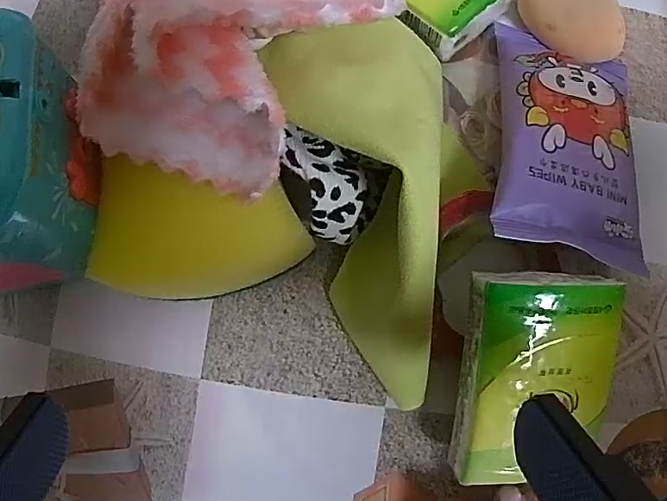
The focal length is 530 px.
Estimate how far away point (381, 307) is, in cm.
16.1
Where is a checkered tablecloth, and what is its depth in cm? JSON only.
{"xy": [153, 345], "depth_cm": 19.2}
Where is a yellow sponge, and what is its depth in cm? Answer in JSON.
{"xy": [187, 241], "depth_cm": 16.6}
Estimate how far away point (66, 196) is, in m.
0.153
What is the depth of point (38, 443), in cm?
9.0
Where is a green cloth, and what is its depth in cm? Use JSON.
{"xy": [412, 179], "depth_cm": 13.3}
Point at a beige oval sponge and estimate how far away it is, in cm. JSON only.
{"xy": [571, 12], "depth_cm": 18.3}
